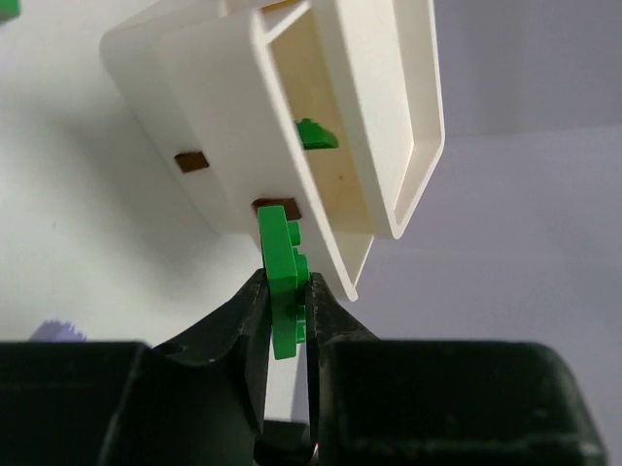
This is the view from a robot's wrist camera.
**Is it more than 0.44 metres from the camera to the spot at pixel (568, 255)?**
Yes

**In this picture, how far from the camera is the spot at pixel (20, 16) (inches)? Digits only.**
12.3

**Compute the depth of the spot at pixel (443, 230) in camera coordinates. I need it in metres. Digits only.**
0.749

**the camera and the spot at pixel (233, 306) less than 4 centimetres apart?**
No

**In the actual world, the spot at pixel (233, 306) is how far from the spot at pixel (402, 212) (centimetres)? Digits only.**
35.9

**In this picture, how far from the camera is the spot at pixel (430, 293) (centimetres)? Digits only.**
73.3

